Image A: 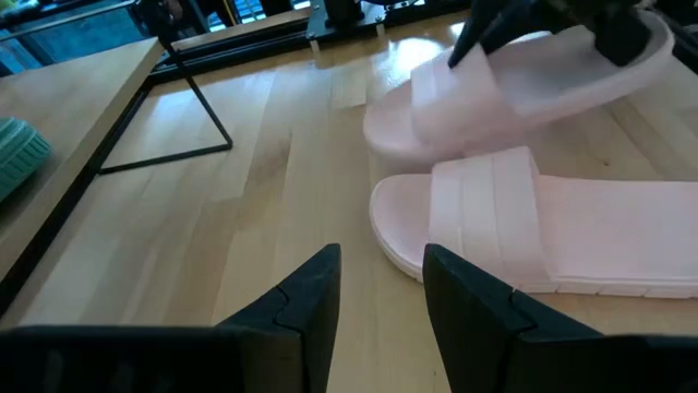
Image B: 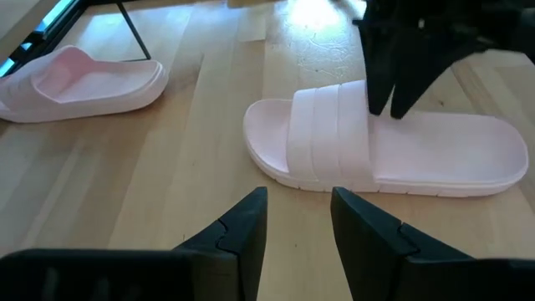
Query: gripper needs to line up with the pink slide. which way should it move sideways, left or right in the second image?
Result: left
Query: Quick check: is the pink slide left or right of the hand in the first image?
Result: right
